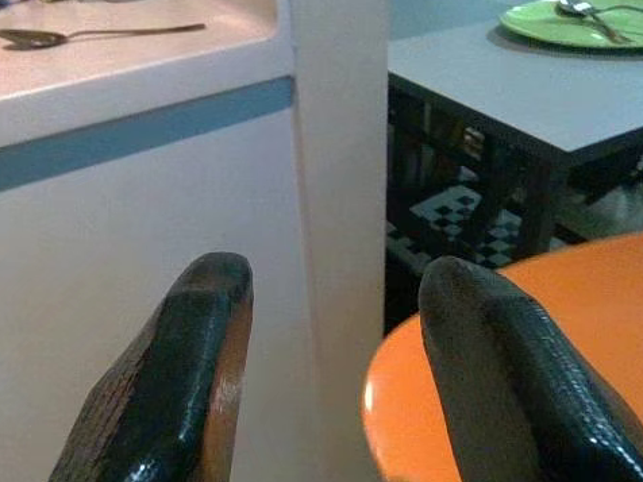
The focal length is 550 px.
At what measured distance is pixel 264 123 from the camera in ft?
1.643

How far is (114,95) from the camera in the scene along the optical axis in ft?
1.357

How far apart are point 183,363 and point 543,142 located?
1.465ft

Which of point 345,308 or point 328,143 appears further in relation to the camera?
point 345,308

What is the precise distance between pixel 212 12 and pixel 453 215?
78.5 centimetres

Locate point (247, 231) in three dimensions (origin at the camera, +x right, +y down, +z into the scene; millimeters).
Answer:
(-76, -10, 558)

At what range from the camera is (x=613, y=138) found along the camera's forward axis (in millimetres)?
456

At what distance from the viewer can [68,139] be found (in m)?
0.426

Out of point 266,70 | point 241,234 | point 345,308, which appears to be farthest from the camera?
point 345,308

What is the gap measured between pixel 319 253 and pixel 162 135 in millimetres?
226

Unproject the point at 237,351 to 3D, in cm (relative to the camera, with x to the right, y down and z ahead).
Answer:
(-1.3, 1.6, 8.1)

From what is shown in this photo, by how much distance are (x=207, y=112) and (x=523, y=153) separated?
0.899 ft

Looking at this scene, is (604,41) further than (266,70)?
Yes

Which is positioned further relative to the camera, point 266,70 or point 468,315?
point 266,70

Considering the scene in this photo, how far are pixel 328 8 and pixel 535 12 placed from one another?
40.3cm

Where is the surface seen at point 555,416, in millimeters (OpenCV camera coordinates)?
(26, 19, 62)

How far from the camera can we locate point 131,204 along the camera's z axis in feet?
1.581

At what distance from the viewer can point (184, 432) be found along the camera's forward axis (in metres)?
0.058

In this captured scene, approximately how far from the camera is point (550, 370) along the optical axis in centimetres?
6.6

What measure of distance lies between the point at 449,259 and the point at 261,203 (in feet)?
1.500

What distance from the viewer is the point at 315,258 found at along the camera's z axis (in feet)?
2.020

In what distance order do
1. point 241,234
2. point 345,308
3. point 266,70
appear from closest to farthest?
point 266,70
point 241,234
point 345,308

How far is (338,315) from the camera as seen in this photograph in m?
0.686
